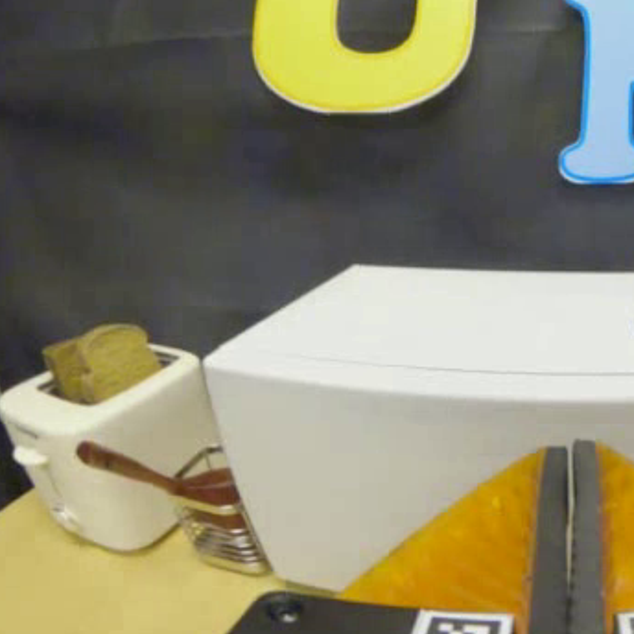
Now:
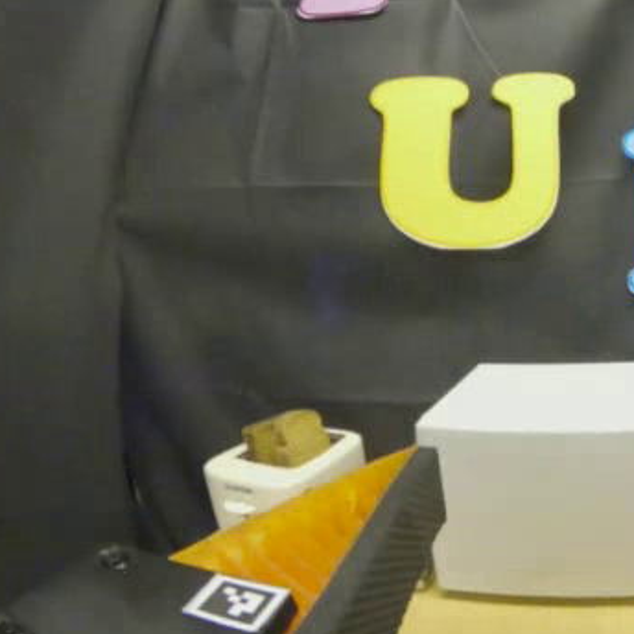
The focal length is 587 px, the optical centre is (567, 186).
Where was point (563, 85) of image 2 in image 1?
out of view
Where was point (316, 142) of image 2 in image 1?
out of view
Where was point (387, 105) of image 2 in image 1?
out of view
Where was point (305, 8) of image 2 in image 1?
out of view
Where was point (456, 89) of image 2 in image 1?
out of view
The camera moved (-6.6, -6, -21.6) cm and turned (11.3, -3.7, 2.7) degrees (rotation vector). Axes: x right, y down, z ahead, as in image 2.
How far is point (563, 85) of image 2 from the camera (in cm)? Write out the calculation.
Same point in image 1: out of view, so can't triangulate
Depth ≈ 103.3 cm
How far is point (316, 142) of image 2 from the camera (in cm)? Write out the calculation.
Same point in image 1: out of view, so can't triangulate
Depth ≈ 96.9 cm
